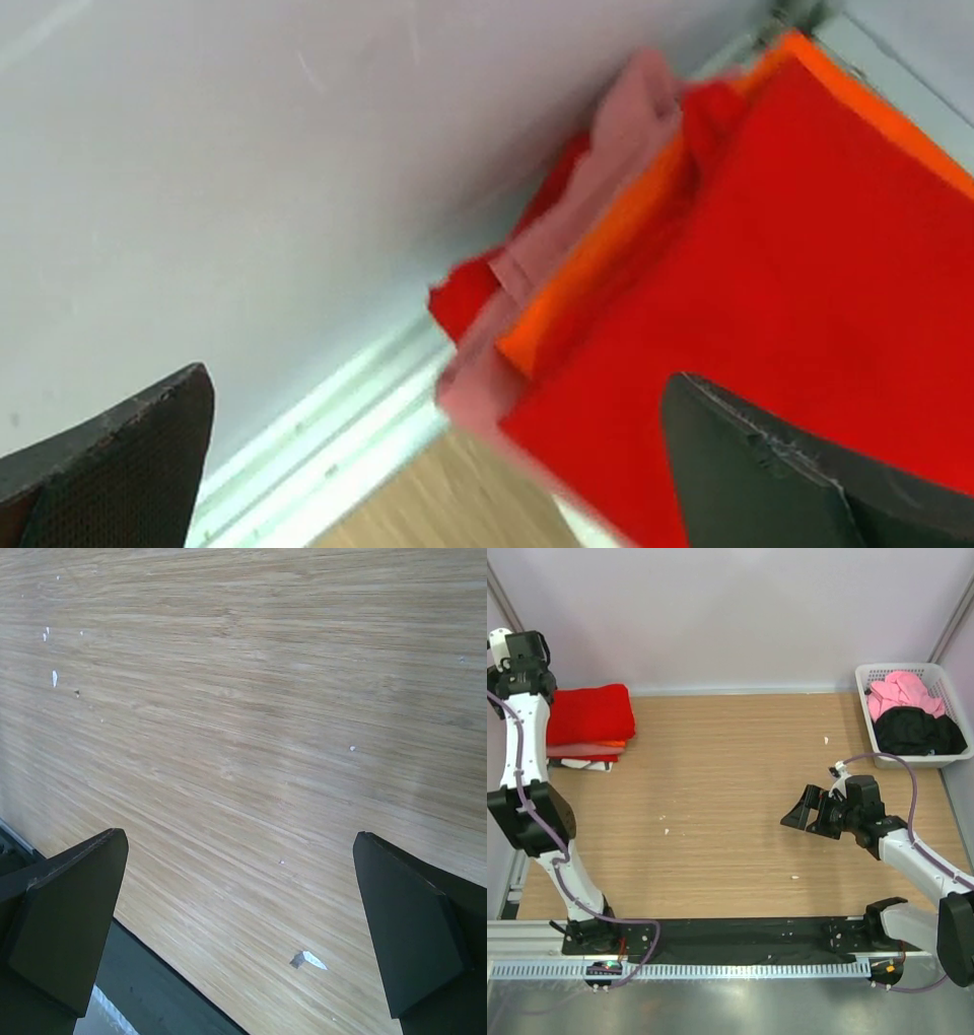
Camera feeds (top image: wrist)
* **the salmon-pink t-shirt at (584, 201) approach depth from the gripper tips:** 0.180 m
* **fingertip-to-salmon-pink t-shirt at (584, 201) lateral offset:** right 0.063 m
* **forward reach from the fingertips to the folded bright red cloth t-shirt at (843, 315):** 0.101 m
